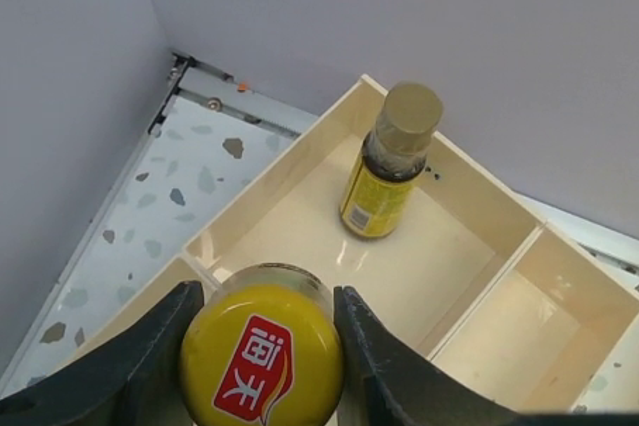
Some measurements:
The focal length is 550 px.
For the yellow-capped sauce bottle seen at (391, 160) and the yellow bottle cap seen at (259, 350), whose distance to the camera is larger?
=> the yellow-capped sauce bottle
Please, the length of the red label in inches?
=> 0.7 inches
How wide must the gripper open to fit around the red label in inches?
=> 0.5 inches
